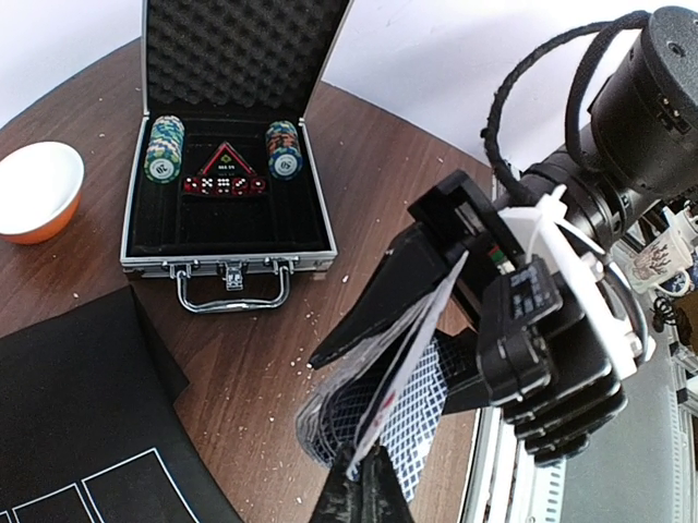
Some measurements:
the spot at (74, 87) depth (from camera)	38.1 cm.
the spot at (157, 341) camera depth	26.4 cm.
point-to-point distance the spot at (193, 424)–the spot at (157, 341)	7.3 cm.
